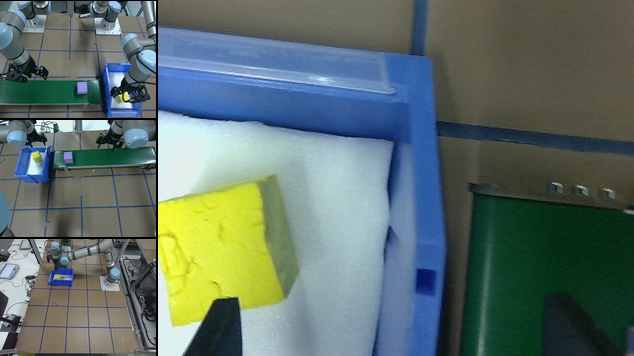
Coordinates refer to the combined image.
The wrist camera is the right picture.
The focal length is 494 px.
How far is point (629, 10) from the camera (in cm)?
34.0
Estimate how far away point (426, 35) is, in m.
0.343
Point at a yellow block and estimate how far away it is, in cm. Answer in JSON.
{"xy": [223, 250], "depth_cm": 25.0}
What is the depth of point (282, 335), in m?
0.299
